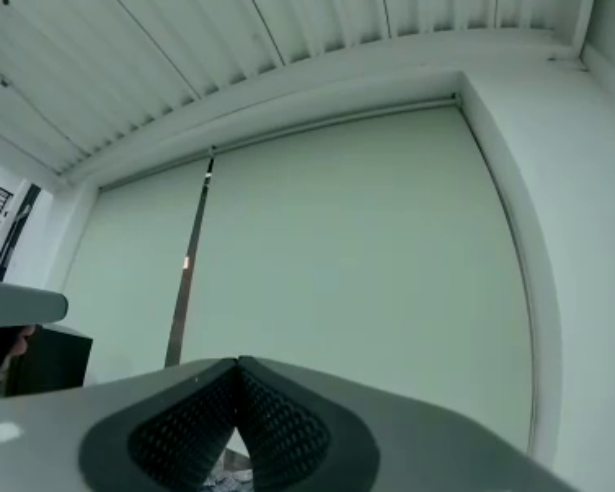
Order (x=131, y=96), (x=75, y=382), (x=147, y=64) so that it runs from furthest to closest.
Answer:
(x=131, y=96)
(x=147, y=64)
(x=75, y=382)

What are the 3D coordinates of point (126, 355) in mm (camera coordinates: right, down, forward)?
(-1172, 780, 1287)

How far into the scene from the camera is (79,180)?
2.187m

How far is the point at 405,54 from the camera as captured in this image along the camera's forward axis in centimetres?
119.7

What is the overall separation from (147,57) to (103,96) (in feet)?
2.118

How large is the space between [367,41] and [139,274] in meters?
2.232

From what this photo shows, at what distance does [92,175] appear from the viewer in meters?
2.050

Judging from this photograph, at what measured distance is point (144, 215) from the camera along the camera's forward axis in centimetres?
177.6

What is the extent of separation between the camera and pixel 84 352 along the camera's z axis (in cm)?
87.5

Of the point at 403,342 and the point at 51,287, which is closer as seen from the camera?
the point at 403,342

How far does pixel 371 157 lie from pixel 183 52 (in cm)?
138.8

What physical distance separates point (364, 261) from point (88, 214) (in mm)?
2981

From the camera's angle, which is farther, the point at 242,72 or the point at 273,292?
the point at 242,72

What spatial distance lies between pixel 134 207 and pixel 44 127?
1.496m

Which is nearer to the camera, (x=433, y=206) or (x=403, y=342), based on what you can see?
(x=403, y=342)

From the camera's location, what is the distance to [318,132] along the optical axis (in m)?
1.524

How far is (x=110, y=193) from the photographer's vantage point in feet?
7.128

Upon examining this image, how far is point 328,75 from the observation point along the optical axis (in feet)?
4.280

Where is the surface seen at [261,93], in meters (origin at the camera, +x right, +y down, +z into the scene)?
(-0.254, -0.999, 1.431)

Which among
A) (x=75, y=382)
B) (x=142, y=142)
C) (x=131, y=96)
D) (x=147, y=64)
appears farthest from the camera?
(x=142, y=142)

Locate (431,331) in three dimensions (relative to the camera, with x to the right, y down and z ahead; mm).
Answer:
(501, 334, 958)

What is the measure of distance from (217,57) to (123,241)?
1.688 meters

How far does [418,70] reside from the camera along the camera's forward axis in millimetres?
1167
